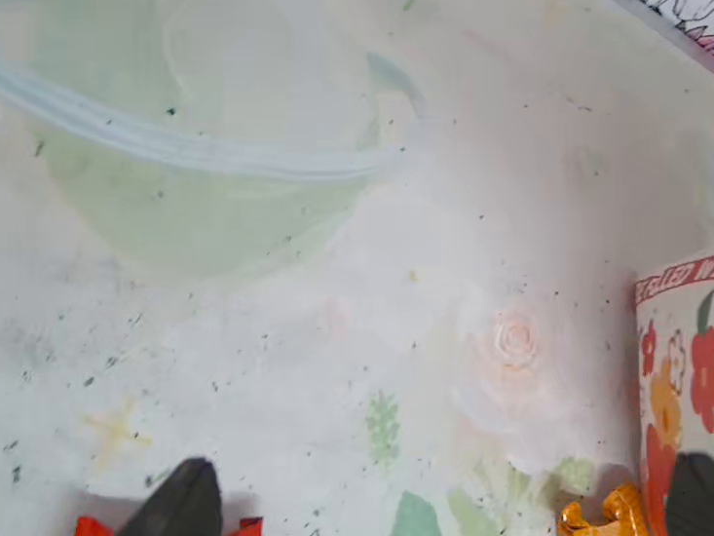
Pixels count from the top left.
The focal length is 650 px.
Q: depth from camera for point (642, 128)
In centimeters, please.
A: About 54.7 cm.
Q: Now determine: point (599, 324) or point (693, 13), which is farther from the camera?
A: Point (693, 13), I'd say.
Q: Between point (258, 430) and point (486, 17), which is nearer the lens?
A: That would be point (258, 430).
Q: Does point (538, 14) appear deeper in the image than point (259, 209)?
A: Yes.
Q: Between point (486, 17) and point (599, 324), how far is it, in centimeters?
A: ~23.7 cm
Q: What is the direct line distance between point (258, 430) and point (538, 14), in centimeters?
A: Just about 36.6 cm.
